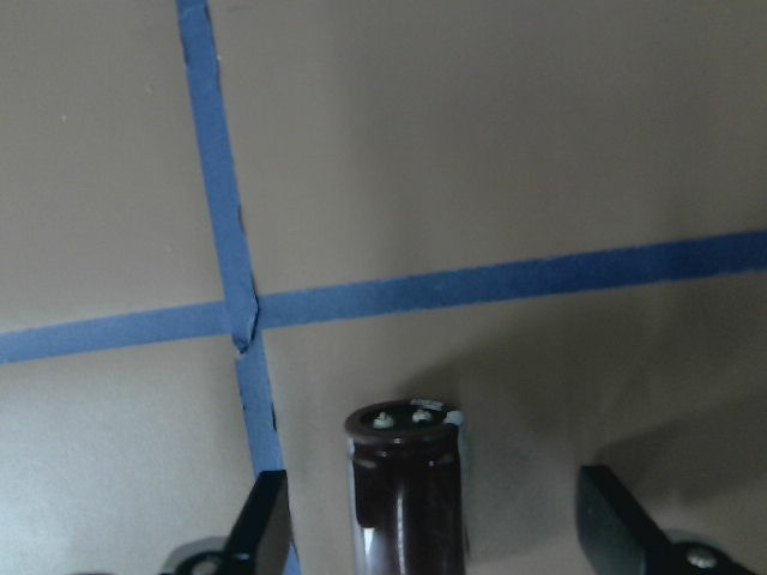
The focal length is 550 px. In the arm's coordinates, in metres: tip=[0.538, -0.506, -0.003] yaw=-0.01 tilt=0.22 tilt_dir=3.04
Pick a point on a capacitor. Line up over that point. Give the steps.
Capacitor: pixel (403, 442)
Spot straight below the gripper: (429, 488)
Gap right in the picture ≈ -0.001 m
Gap up in the picture ≈ 0.025 m
Picture right, in the arm's axes = (cos(yaw), sin(yaw)) = (cos(-0.01), sin(-0.01)) = (1.000, -0.010)
Picture up, in the arm's axes = (-sin(yaw), cos(yaw)) = (0.010, 1.000)
Move = gap right × picture right + gap up × picture up = -0.001 × (1.000, -0.010) + 0.025 × (0.010, 1.000) = (-0.001, 0.025) m
Goal = tip + move = (0.538, -0.506) + (-0.001, 0.025) = (0.537, -0.481) m
Distance to move = √((-0.001)² + 0.025²) = 0.025 m
Lined up to begin with (within 0.02 m)? 0.025 ≥ 0.02, so no
